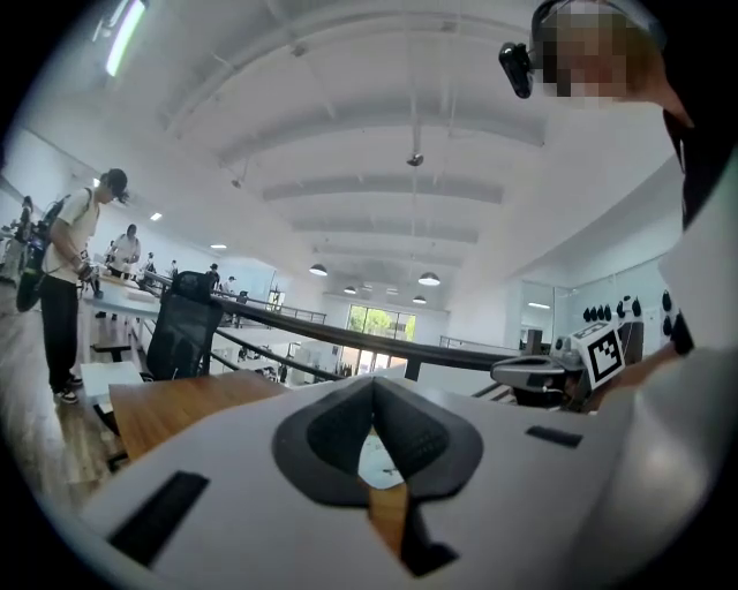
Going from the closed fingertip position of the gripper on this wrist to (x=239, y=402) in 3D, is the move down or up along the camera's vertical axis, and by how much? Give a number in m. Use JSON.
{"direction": "down", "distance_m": 0.308}

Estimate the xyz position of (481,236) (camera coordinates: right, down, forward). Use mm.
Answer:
(2847, -1375, 3847)

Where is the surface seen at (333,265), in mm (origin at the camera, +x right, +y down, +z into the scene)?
(-1233, -899, 6017)

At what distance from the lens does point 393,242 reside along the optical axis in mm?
4827

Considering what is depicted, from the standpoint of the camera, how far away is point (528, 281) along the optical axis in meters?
2.693

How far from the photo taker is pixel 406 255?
17.016 ft

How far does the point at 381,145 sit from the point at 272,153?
6.457ft

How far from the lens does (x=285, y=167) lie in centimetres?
284.1

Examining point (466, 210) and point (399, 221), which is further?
point (399, 221)

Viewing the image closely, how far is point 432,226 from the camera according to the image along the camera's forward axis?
160.53 inches

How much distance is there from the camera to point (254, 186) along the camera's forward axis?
132.44 inches

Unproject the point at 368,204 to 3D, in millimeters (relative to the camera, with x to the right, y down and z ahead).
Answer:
(-9, -1978, 3723)

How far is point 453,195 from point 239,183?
3.798 metres

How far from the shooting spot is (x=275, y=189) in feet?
11.708

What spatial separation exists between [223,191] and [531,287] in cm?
687.1

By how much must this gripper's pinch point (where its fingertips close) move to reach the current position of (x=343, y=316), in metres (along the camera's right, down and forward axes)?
(-0.864, 0.790, 5.586)

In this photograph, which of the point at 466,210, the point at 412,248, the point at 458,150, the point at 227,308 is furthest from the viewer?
the point at 412,248

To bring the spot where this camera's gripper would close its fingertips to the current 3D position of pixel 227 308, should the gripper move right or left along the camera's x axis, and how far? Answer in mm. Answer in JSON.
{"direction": "left", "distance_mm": 847}

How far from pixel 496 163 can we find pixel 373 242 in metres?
3.607

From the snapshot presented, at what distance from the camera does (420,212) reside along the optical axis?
3.636m

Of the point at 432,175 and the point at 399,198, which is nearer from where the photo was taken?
the point at 432,175

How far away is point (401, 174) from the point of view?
109.54 inches

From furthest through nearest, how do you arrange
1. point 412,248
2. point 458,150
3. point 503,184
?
point 412,248
point 503,184
point 458,150

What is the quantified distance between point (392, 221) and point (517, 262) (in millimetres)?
2959

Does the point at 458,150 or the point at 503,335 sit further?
the point at 503,335

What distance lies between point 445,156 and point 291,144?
2.511 metres

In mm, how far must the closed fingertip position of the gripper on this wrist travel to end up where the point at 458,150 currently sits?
3158
